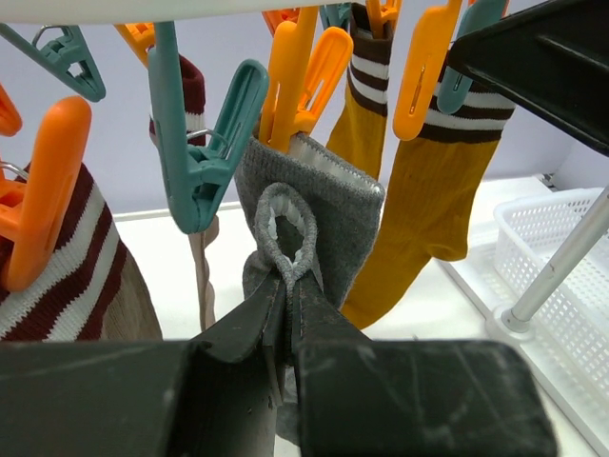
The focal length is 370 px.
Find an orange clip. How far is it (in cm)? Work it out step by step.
Pixel: (434, 29)
Opposite edges: (406, 62), (440, 72)
Apparent span = √((440 − 406)² + (72 − 62)²) = 35 px
Physical span ≈ 1.6 cm
Distance from the camera = focal length × physical span / apparent span = 370 × 1.6 / 35 = 16.9 cm
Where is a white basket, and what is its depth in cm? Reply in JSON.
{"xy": [536, 226], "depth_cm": 59.7}
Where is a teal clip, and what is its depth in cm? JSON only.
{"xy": [197, 171], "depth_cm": 10.9}
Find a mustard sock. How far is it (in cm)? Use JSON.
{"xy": [363, 156], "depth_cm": 25.3}
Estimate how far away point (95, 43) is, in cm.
44.3
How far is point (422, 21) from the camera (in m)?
0.158
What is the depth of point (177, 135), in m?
0.099
